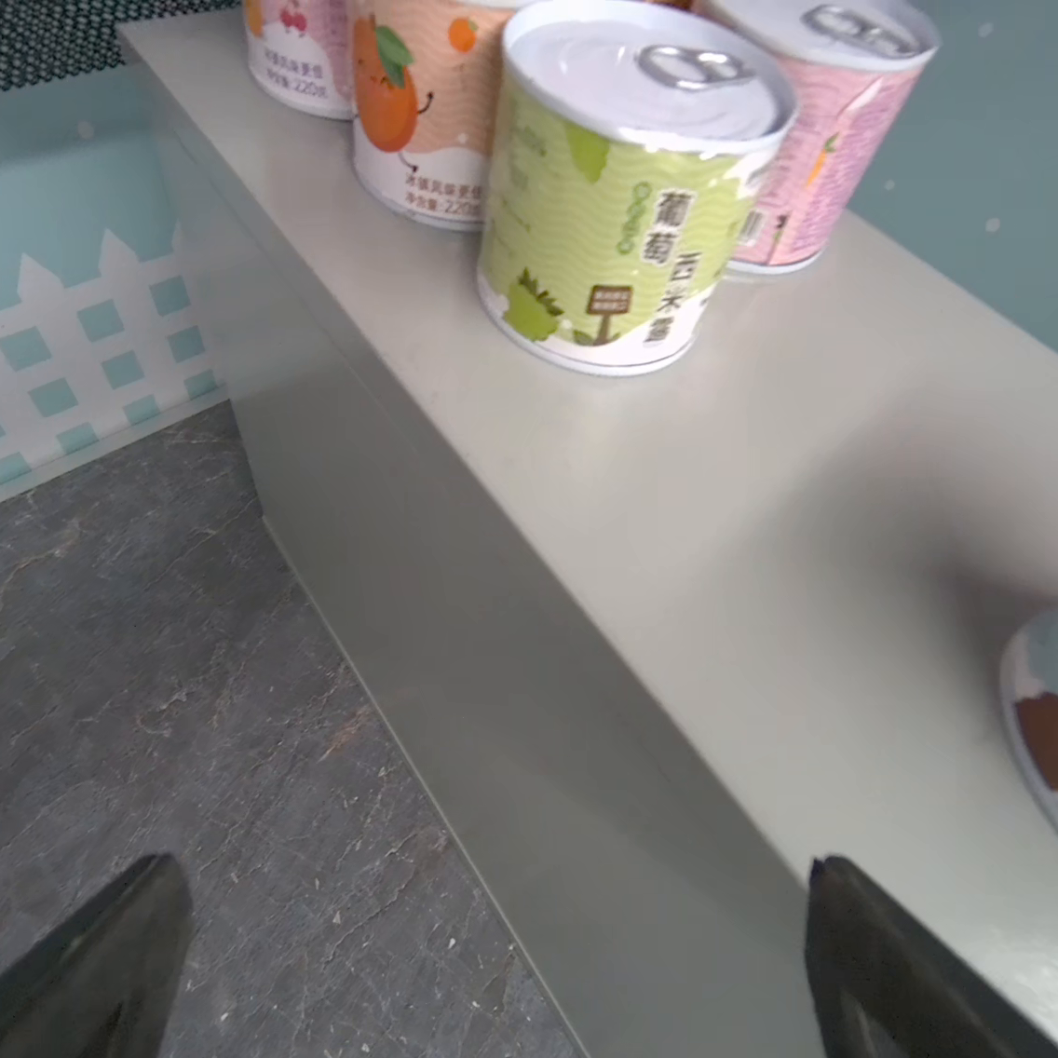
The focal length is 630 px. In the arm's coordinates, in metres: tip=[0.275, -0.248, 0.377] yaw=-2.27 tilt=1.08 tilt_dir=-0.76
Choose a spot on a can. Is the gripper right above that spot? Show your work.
Can: at (643, 106)
Where the gripper would land: (418, 983)
Gap right in the picture ~ 0.033 m
Gap up in the picture ~ 0.150 m
Picture right, in the arm's axes = (cos(yaw), sin(yaw)) = (cos(-2.27), sin(-2.27)) = (-0.644, -0.765)
Picture up, in the arm's axes = (-sin(yaw), cos(yaw)) = (0.765, -0.644)
Move = gap right * picture right + gap up * picture up = 0.033 * (-0.644, -0.765) + 0.150 * (0.765, -0.644) = (0.093, -0.122) m
Goal = tip + move = (0.275, -0.248) + (0.093, -0.122) = (0.368, -0.370) m
Length of the move = sqrt(0.093**2 + (-0.122)**2) = 0.153 m
Lined up (within 0.02 m)? 0.153 >= 0.02, so no
